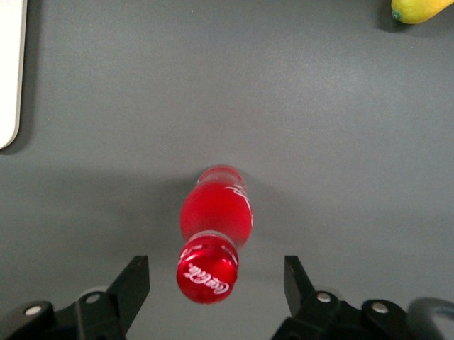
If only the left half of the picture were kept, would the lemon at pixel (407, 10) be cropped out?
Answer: Yes
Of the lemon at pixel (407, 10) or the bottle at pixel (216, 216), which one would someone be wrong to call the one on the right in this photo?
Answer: The bottle
